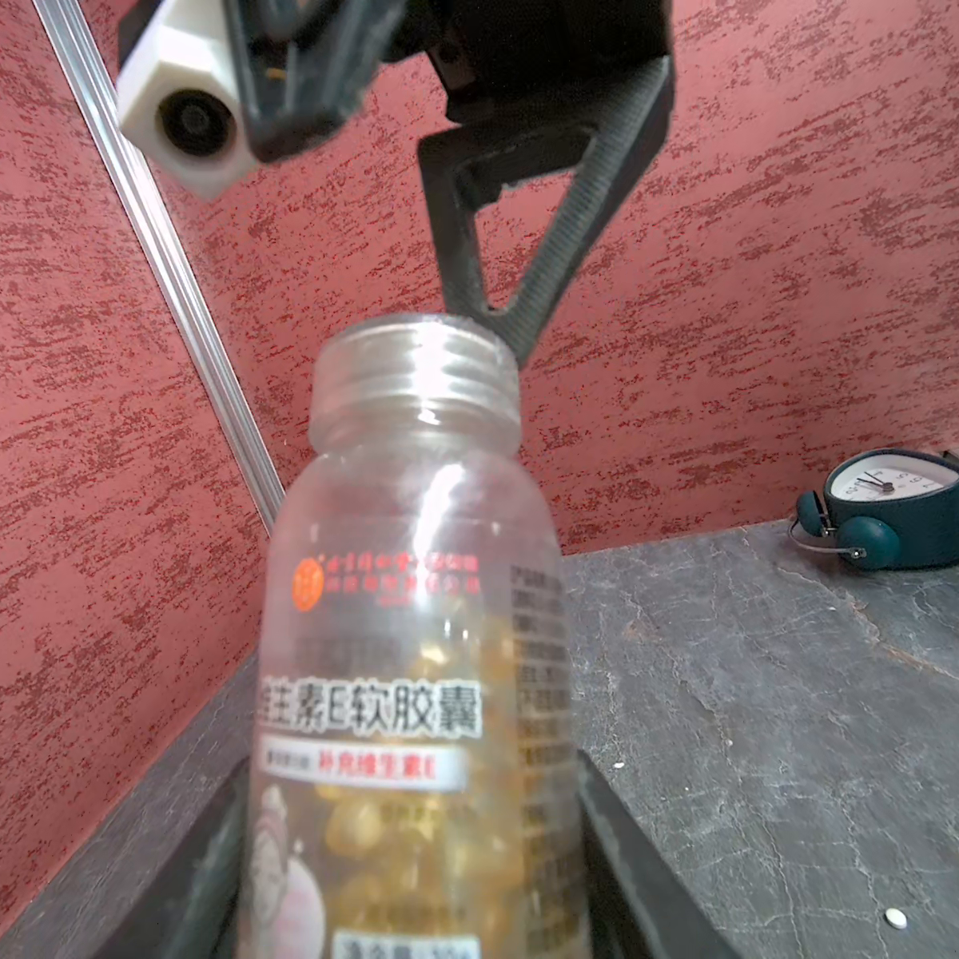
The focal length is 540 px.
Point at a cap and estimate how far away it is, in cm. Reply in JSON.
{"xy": [429, 368], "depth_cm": 8.6}
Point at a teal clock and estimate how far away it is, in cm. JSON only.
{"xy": [893, 507], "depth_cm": 37.9}
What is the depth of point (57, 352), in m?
0.554
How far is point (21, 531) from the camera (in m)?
0.487
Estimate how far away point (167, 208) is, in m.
0.693
